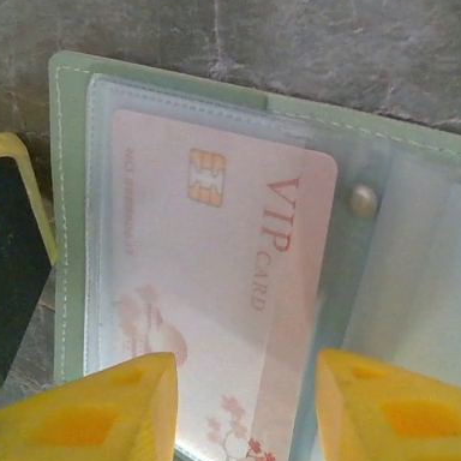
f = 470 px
Q: Looking from the camera, should the label 'the snap is on the left of the pale pink credit card at (214, 258)' be rejected?
A: yes
Q: If the snap is tapped gently on its right side as the camera sees it, so it shifts a bit, are the pale pink credit card at (214, 258) and the snap further apart or closer together afterwards?
A: closer together
